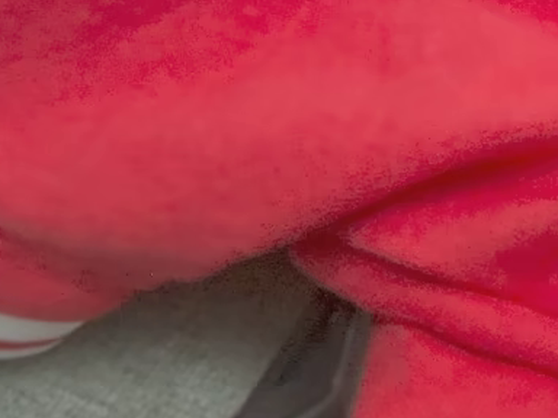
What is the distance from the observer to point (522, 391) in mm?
76

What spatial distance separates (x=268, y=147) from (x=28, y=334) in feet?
0.182

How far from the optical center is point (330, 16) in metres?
0.098

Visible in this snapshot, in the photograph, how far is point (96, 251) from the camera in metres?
0.098

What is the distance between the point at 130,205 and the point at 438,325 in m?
0.040

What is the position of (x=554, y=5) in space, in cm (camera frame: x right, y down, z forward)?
(3.9, -3.0, 9.8)

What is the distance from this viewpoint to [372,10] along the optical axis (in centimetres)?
9.7

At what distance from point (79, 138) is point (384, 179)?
4.1 cm

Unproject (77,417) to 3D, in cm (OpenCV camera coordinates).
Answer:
(-3.1, 3.4, 12.5)

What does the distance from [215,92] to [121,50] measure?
1.6 cm

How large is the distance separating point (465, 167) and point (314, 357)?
3.1 cm

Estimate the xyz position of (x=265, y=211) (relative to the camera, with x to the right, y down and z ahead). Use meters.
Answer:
(-0.001, 0.000, 0.087)

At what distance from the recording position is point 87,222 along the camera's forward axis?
0.315ft

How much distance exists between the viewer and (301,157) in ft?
0.281

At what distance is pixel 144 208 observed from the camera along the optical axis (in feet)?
0.304

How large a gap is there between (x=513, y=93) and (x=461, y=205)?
14 millimetres

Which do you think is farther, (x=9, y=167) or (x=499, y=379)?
(x=9, y=167)

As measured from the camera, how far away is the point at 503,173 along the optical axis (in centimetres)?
7.9

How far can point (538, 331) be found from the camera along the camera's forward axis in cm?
7.5
